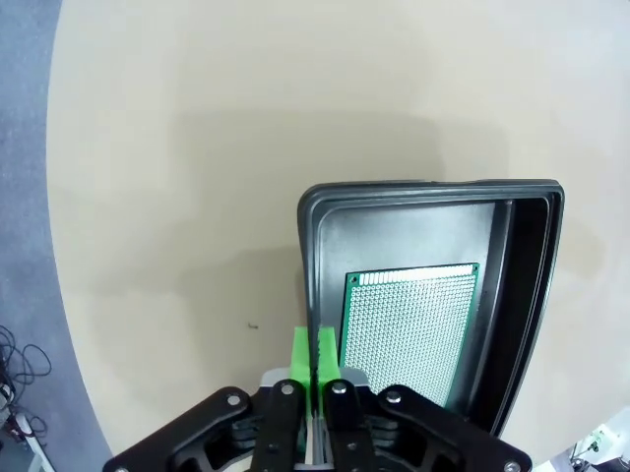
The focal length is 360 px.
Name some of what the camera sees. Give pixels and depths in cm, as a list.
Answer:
- board [413,329]: 18.0 cm

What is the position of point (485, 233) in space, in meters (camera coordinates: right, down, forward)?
(0.088, -0.004, 0.170)

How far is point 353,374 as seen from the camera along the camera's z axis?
0.129m

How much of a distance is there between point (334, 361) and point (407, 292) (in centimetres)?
5.8

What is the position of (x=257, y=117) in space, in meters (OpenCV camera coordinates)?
(-0.029, -0.061, 0.166)

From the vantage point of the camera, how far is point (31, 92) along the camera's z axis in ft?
2.536

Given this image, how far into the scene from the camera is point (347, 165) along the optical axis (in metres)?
0.182

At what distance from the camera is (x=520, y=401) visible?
0.893 ft

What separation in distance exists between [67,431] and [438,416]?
1609 millimetres

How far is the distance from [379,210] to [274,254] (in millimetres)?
61

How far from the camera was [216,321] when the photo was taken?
0.612 ft

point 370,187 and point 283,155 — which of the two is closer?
point 370,187

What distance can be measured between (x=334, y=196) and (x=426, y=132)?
0.100 metres

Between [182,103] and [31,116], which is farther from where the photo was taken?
[31,116]

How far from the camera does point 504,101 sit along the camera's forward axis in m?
0.195

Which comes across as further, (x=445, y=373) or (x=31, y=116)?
(x=31, y=116)

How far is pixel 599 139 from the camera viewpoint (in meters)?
0.224

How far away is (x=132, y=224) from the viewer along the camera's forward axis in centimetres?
16.4
